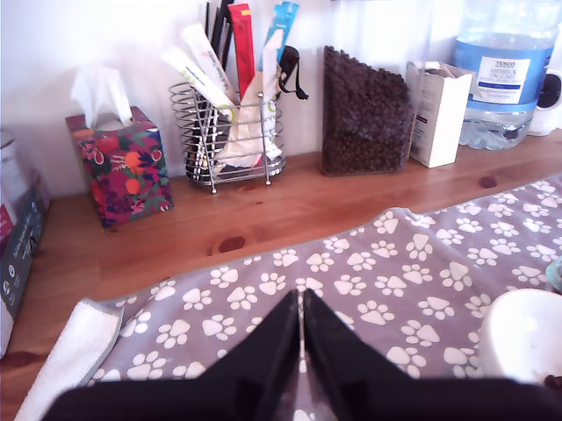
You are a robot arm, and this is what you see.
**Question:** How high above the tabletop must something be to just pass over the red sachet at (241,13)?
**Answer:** 24 cm.

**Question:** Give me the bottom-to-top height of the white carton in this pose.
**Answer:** 14 cm.

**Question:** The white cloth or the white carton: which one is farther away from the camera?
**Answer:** The white carton.

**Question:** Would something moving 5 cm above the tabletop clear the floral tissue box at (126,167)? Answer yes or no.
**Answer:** No.

